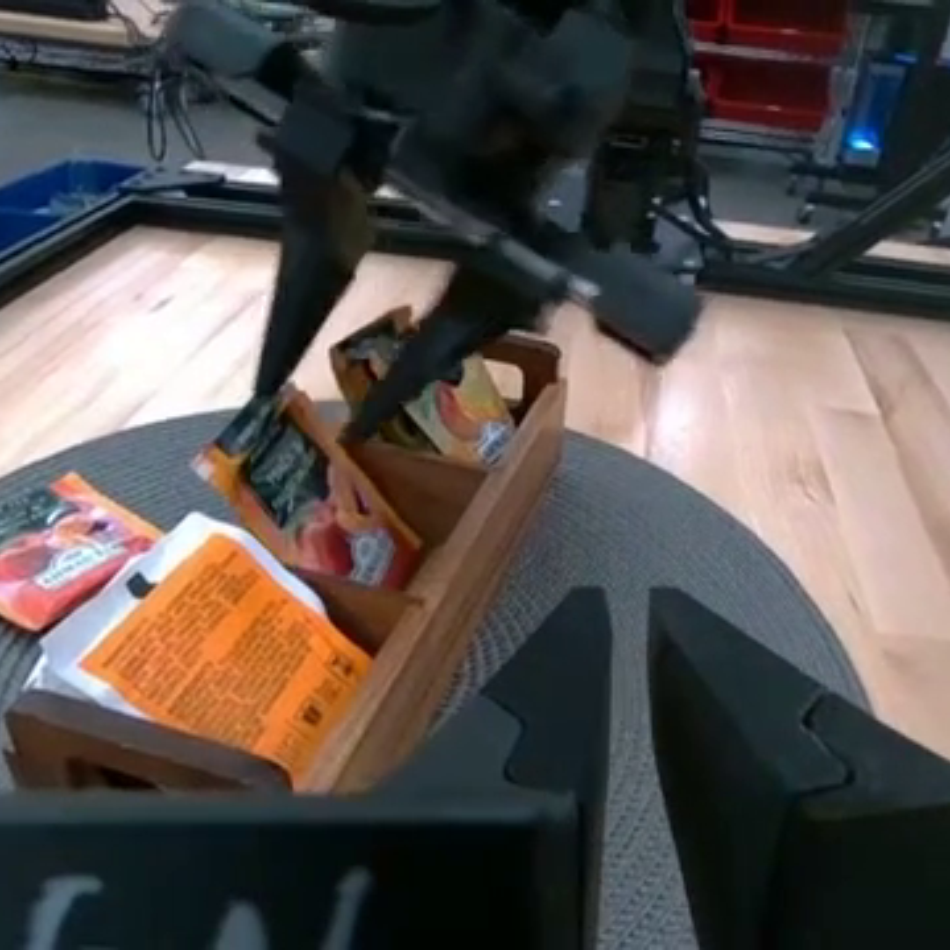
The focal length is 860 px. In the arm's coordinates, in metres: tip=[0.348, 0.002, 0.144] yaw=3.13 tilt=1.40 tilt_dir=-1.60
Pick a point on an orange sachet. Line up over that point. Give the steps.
Orange sachet: at (32, 550)
Where the gripper would land: below the image
Gap right in the image ≈ -0.195 m
Gap up in the image ≈ 0.180 m
Image right, in the arm's axes = (cos(yaw), sin(yaw)) = (cos(3.13), sin(3.13)) = (-1.000, 0.012)
Image up, in the arm's axes = (-sin(yaw), cos(yaw)) = (-0.012, -1.000)
Move = gap right × image right + gap up × image up = -0.195 × (-1.000, 0.012) + 0.180 × (-0.012, -1.000) = (0.193, -0.182) m
Target = tip + move = (0.348, 0.002) + (0.193, -0.182) = (0.541, -0.180) m
Distance to move = √(0.193² + (-0.182)²) = 0.265 m
Lined up before moving (within 0.02 m)? 0.265 ≥ 0.02, so no
